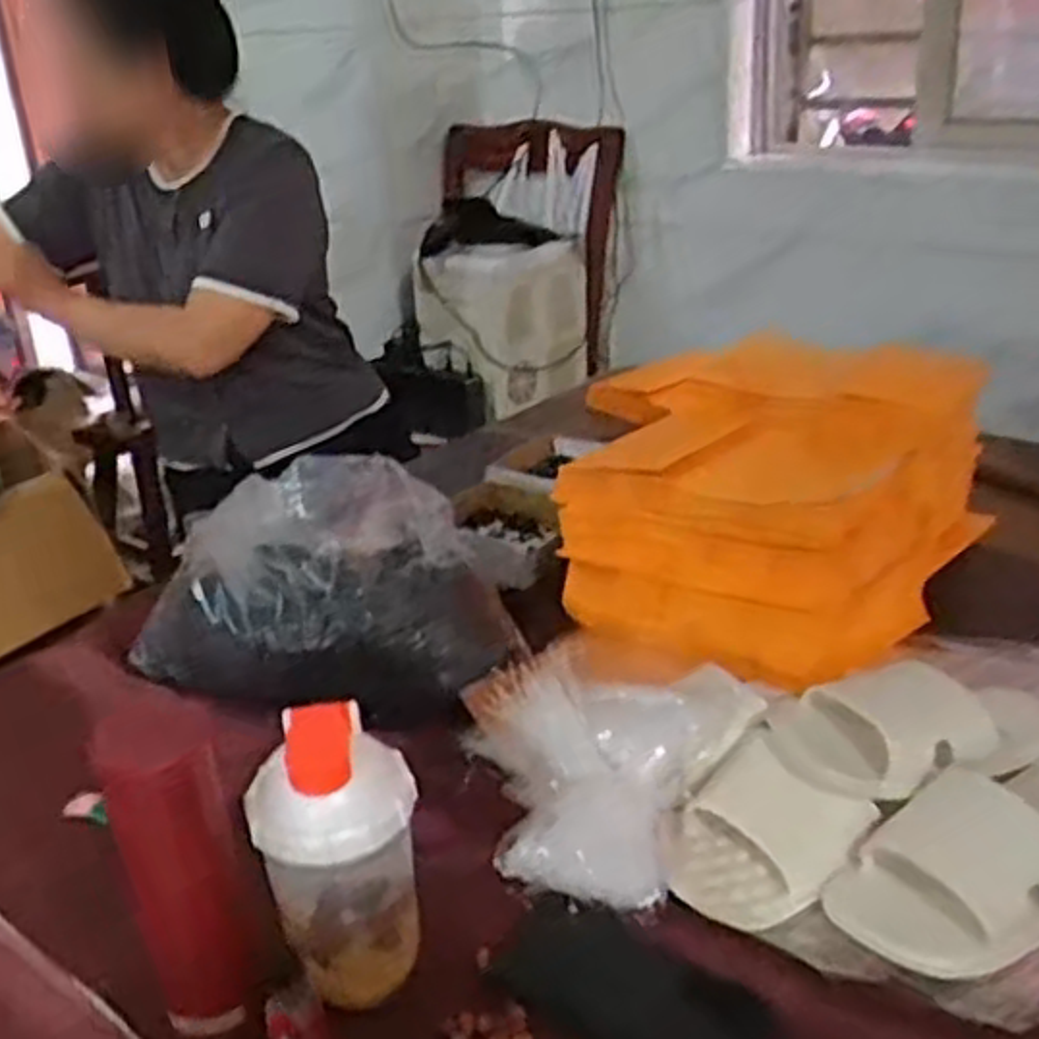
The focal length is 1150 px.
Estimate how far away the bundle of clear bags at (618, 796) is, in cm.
86.0
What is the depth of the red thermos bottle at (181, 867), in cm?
66.3
